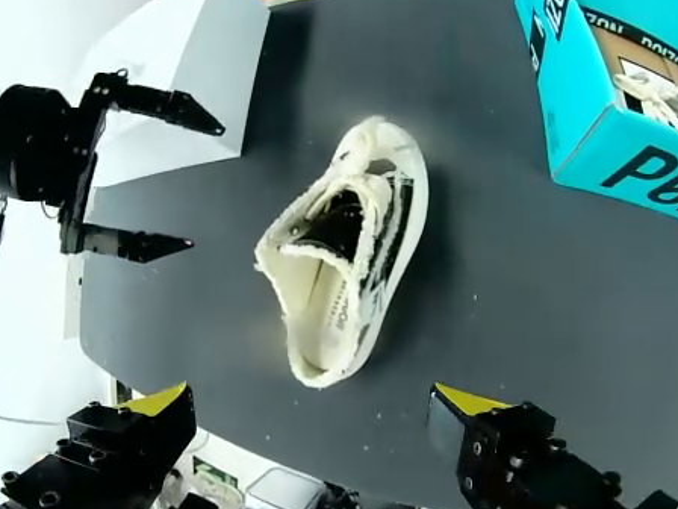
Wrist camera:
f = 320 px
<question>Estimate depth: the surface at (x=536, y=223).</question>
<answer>274 mm.</answer>
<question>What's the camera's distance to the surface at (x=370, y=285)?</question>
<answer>250 mm.</answer>
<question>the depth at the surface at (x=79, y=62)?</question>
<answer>618 mm.</answer>
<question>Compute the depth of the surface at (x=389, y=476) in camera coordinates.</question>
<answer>288 mm.</answer>
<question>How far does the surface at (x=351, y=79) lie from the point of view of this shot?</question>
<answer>357 mm.</answer>
